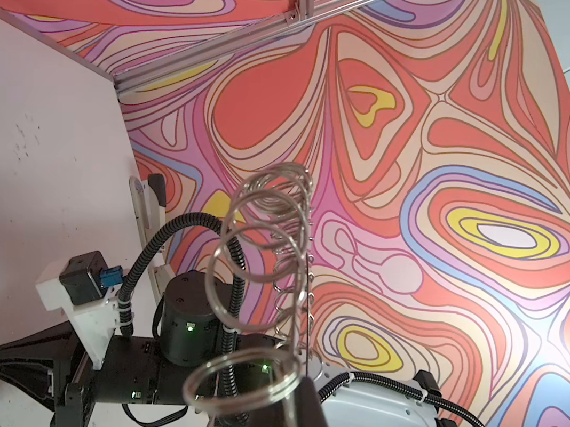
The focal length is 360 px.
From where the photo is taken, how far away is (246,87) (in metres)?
0.818

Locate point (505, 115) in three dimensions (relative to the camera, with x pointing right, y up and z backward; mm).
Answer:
(474, 199, -769)

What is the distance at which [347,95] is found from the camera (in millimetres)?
799

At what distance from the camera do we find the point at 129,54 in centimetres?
74.9

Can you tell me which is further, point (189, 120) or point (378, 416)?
point (189, 120)

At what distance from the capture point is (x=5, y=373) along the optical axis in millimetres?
333

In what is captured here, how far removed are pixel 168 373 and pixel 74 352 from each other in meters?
0.086

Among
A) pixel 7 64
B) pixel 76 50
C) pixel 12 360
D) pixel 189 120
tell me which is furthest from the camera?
pixel 189 120

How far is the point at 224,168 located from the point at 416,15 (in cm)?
53.8

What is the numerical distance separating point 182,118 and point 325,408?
2.161ft

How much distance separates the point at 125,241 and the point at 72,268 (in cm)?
35.1

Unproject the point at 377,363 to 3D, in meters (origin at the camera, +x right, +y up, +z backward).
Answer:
(0.204, -0.309, -0.810)

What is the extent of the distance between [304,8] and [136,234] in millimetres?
551

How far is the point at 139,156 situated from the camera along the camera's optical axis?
2.770 feet

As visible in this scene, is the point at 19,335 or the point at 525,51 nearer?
the point at 19,335

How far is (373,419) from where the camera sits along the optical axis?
0.415 metres

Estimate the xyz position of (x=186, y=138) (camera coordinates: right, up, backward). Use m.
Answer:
(-0.232, 0.167, -0.832)

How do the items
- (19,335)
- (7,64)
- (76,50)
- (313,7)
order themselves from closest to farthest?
(19,335) < (7,64) < (76,50) < (313,7)

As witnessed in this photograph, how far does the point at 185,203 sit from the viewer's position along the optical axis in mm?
836

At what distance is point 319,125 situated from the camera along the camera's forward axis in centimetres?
80.5

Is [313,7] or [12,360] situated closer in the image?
[12,360]

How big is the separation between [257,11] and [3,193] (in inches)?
22.84

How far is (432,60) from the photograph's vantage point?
78.4 cm
